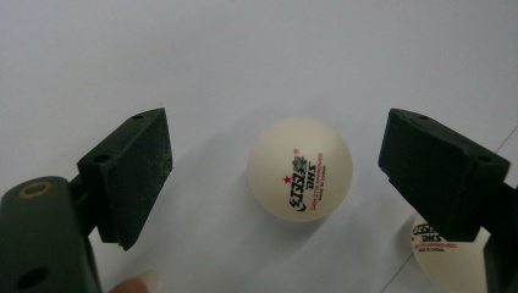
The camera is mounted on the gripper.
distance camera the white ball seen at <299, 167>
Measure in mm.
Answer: It's roughly 82 mm from the lens.
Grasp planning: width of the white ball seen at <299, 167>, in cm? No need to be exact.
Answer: 4 cm
